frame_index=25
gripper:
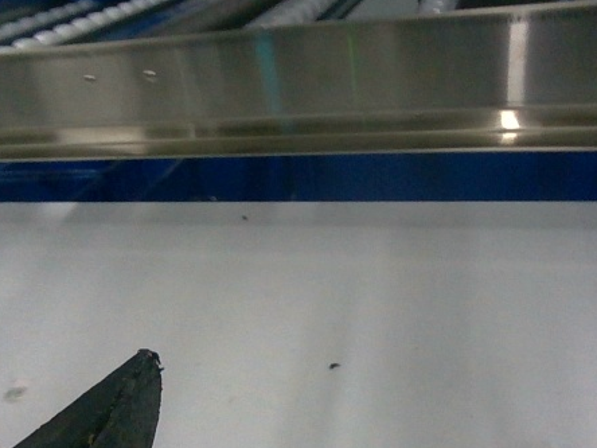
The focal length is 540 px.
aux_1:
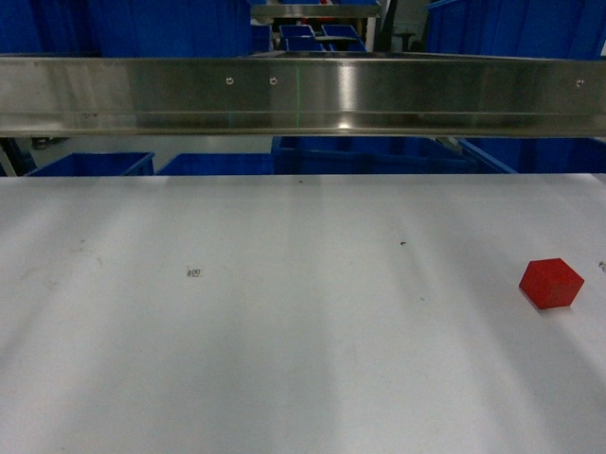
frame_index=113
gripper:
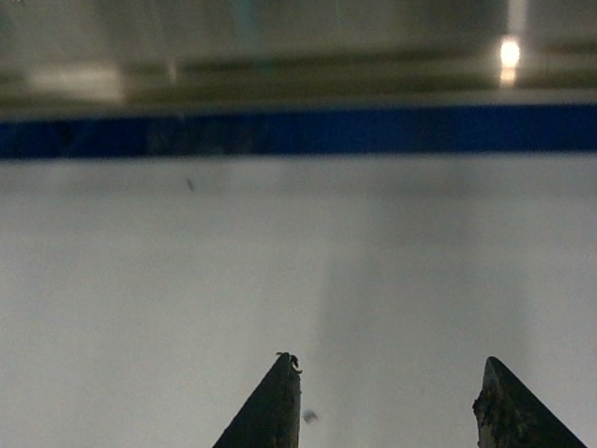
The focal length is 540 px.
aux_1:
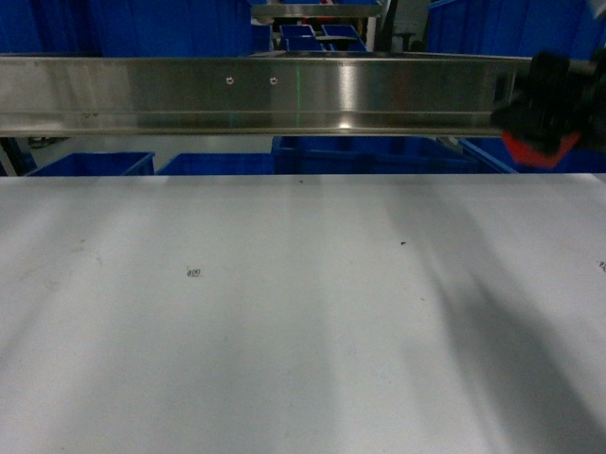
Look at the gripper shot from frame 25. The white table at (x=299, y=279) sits forty-three centimetres from the camera.
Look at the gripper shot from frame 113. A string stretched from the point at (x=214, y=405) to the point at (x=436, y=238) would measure seventeen centimetres.
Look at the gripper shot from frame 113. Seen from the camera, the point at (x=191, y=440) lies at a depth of thirty centimetres.
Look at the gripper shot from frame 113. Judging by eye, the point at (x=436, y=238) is thirty-five centimetres from the camera.
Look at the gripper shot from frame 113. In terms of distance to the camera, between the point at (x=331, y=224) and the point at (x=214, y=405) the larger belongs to the point at (x=331, y=224).
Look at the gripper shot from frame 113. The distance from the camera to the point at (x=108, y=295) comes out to thirty-nine centimetres.
